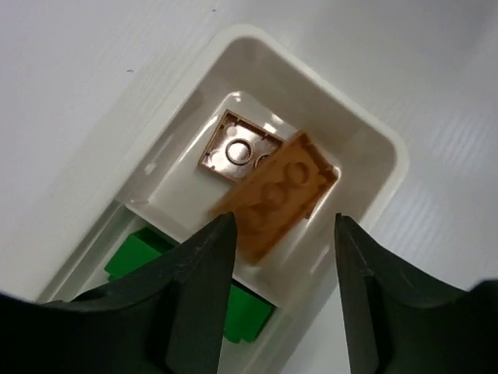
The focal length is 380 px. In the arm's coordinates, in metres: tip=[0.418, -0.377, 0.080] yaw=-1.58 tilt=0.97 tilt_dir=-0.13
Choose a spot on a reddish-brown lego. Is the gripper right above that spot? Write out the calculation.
Reddish-brown lego: at (281, 192)
Spot straight below the gripper: (277, 221)
Gap right in the picture ≈ 0.002 m
Gap up in the picture ≈ 0.013 m
Picture right, in the arm's axes = (cos(yaw), sin(yaw)) = (cos(-1.58), sin(-1.58)) = (-0.009, -1.000)
Picture up, in the arm's axes = (-sin(yaw), cos(yaw)) = (1.000, -0.009)
Move = gap right * picture right + gap up * picture up = 0.002 * (-0.009, -1.000) + 0.013 * (1.000, -0.009) = (0.013, -0.002) m
Goal = tip + move = (0.418, -0.377) + (0.013, -0.002) = (0.431, -0.379) m
Length of the move = sqrt(0.013^2 + (-0.002)^2) = 0.013 m
Lined up (within 0.02 m)? 0.013 < 0.02, so yes
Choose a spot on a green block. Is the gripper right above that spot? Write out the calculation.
Green block: at (143, 245)
Spot straight below the gripper: (277, 221)
Gap right in the picture ≈ -0.058 m
Gap up in the picture ≈ -0.011 m
Picture right, in the arm's axes = (cos(yaw), sin(yaw)) = (cos(-1.58), sin(-1.58)) = (-0.009, -1.000)
Picture up, in the arm's axes = (-sin(yaw), cos(yaw)) = (1.000, -0.009)
Move = gap right * picture right + gap up * picture up = -0.058 * (-0.009, -1.000) + (-0.011) * (1.000, -0.009) = (-0.010, 0.058) m
Goal = tip + move = (0.418, -0.377) + (-0.010, 0.058) = (0.408, -0.319) m
Length of the move = sqrt((-0.010)^2 + 0.058^2) = 0.059 m
Lined up (within 0.02 m)? 0.059 >= 0.02, so no
